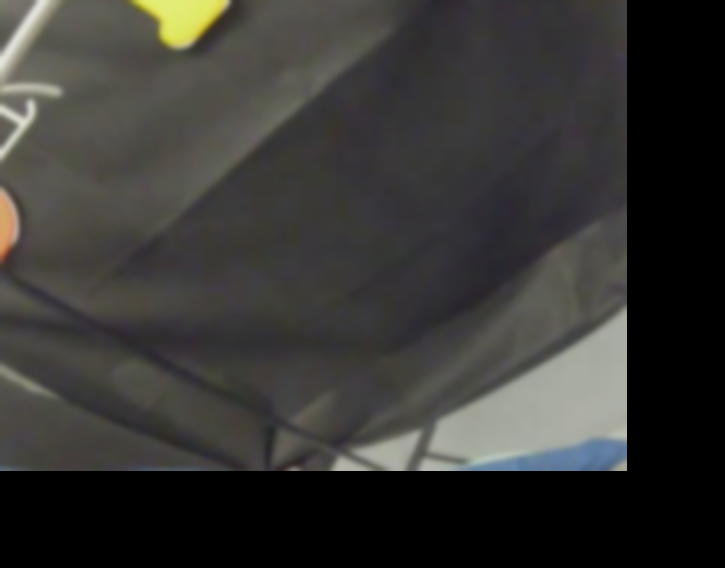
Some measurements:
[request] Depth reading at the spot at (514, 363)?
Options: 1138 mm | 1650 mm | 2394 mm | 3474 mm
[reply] 1138 mm
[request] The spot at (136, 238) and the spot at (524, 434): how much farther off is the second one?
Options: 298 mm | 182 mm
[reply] 298 mm
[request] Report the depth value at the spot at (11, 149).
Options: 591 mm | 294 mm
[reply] 591 mm
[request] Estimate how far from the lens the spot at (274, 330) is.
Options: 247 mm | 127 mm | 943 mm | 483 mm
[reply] 943 mm
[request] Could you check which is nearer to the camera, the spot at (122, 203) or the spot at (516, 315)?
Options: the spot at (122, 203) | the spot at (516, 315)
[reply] the spot at (122, 203)
